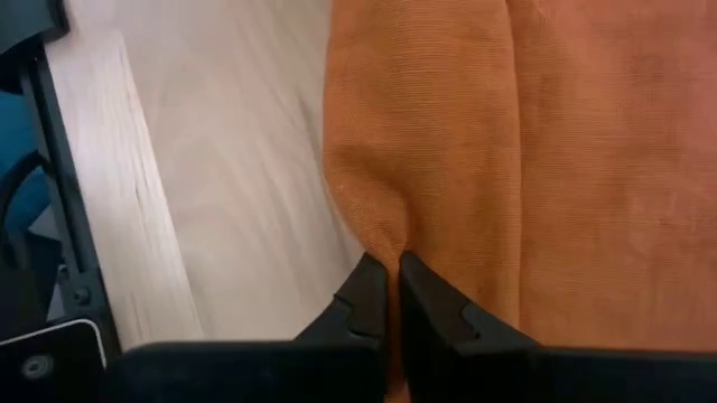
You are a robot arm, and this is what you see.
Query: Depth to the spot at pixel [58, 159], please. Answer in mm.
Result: 167
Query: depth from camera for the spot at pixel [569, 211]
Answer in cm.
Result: 11.2
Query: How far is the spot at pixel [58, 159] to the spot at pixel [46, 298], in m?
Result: 0.062
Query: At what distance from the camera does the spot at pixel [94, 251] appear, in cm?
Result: 16.2
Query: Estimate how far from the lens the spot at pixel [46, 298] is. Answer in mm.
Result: 153
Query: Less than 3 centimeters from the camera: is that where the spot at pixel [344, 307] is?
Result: no
